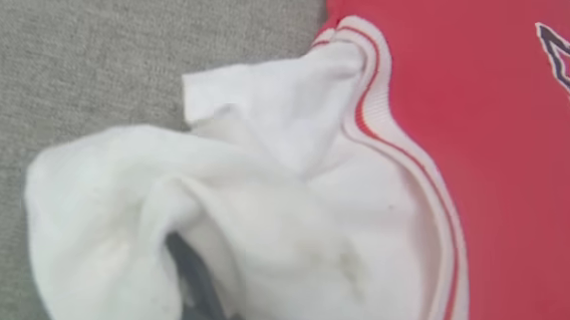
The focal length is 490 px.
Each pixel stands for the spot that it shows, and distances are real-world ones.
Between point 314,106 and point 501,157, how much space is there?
0.232 ft

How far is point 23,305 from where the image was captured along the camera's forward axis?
0.315ft

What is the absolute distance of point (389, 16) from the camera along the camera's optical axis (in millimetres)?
199

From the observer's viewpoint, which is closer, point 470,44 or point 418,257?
point 418,257

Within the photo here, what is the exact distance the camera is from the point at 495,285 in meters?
0.146

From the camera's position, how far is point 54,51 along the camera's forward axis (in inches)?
5.17

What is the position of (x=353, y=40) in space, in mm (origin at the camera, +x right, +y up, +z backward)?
(21, 39, -176)

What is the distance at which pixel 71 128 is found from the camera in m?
0.121

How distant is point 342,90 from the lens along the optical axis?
0.514 feet

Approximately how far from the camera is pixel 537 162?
0.609 feet

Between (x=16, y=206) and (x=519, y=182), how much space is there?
0.500 feet

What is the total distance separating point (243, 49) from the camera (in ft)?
0.524

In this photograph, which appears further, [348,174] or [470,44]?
[470,44]

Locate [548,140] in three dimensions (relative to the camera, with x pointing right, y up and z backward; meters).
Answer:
(0.090, 0.006, -0.195)

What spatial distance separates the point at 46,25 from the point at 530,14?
0.684 ft

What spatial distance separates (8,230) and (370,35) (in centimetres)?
13.5

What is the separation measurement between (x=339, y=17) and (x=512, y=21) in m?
0.093

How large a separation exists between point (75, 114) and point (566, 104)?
18.4cm

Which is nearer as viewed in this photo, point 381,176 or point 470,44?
point 381,176

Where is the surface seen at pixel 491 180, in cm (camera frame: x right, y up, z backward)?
(6.3, -0.7, -16.9)

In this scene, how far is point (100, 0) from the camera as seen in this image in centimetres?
14.9
